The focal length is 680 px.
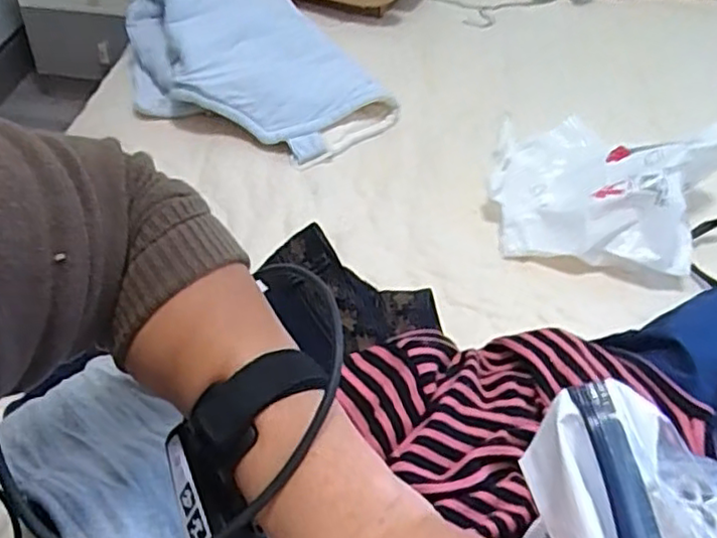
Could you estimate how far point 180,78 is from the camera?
976 mm

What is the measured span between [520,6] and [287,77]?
57.6cm

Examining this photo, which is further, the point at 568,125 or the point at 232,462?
the point at 568,125

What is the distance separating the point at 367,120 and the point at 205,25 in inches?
10.95

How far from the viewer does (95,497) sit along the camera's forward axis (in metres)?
0.395

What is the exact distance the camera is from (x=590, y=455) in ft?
0.867

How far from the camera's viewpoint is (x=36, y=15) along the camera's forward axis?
2.033 m

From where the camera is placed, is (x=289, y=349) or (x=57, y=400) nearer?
(x=289, y=349)

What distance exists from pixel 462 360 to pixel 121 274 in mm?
304

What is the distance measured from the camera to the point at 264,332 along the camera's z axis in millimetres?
317

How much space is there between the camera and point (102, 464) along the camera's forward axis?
438mm

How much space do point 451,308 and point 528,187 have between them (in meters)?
0.217

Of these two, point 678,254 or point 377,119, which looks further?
point 377,119

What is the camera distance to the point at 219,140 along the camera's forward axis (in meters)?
1.014

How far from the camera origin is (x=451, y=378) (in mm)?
512

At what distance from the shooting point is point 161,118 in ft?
3.392

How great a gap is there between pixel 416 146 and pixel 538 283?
289mm

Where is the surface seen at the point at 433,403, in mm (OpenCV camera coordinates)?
(53, 97, 494)

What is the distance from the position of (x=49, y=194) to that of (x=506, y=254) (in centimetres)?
64.8

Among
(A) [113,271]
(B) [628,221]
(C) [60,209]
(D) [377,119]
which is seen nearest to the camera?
(C) [60,209]

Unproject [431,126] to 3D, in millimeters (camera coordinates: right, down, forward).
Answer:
(108, -214, 1028)

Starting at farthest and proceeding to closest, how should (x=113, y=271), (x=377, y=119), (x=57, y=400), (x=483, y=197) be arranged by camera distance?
(x=377, y=119), (x=483, y=197), (x=57, y=400), (x=113, y=271)

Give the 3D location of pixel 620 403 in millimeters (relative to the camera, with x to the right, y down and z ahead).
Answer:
(99, 51, 265)
